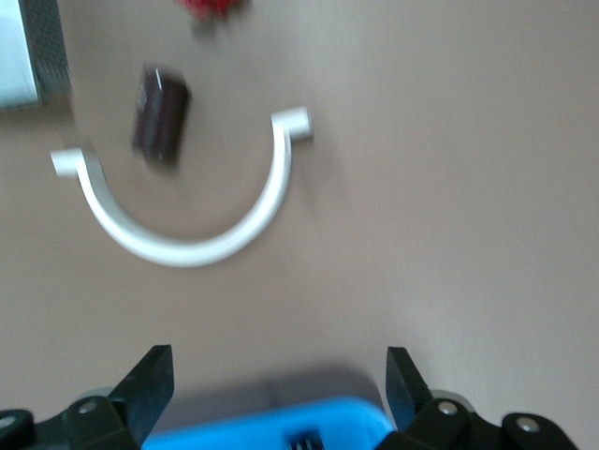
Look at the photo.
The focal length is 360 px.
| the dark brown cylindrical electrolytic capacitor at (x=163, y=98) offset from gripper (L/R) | Left: 3.6 inches |
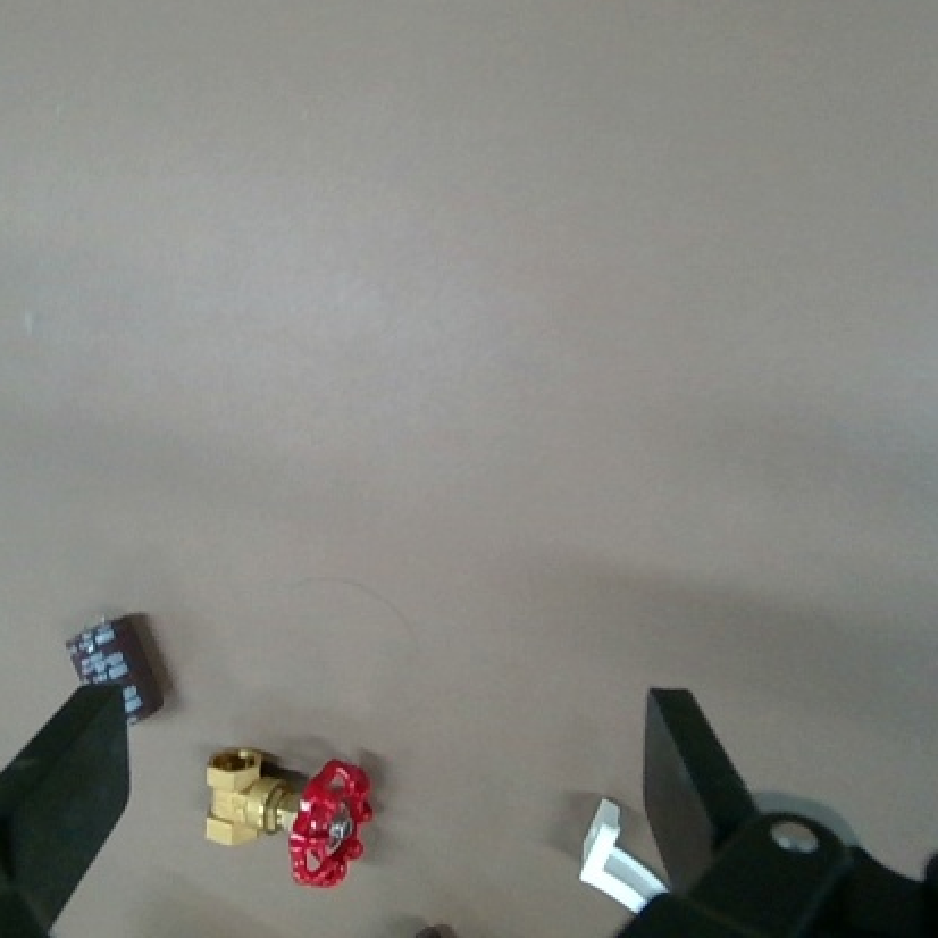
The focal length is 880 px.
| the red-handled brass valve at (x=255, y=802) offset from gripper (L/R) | Left: 2.8 inches |
